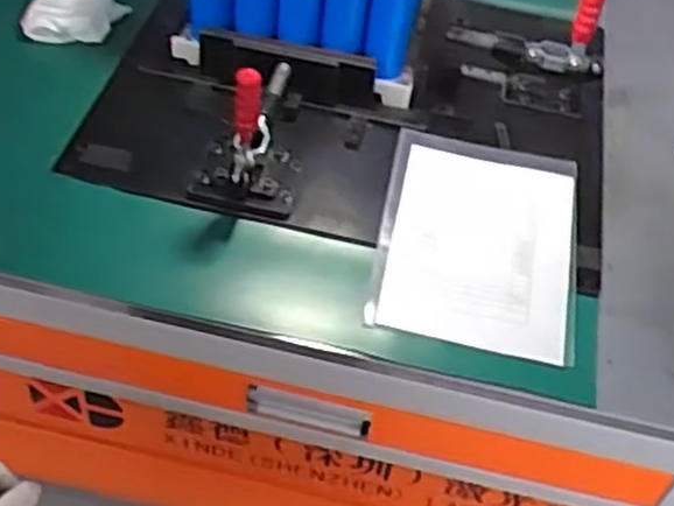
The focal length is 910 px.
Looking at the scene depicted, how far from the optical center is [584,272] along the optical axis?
0.76 m

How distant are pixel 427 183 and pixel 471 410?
0.687ft

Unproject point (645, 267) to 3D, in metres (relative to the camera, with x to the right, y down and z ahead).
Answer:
(0.261, 0.012, 0.771)

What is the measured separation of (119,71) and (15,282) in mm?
264

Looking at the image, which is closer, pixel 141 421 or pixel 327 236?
pixel 327 236

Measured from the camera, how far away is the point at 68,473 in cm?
123.8

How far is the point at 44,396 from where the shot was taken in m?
1.09

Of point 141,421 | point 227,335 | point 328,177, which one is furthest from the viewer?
point 141,421

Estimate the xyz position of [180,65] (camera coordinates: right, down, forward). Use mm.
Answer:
(-150, -180, 868)

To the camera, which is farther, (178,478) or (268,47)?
(178,478)

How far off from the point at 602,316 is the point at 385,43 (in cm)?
33.9

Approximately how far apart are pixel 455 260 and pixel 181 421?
46.3 centimetres

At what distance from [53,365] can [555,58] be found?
0.55 meters

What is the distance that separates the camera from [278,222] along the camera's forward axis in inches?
30.00

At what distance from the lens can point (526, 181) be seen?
0.82 metres

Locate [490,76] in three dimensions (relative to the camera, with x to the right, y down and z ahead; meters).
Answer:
(0.153, -0.177, 0.909)

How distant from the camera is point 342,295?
2.396 feet

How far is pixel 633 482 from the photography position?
73.6 cm

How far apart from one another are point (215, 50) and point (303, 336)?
0.30m

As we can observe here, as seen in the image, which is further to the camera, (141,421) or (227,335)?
(141,421)

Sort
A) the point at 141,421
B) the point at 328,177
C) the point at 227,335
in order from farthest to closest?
the point at 141,421 → the point at 328,177 → the point at 227,335

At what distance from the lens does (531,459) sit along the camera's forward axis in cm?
74.5

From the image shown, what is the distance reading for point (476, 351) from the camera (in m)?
0.70
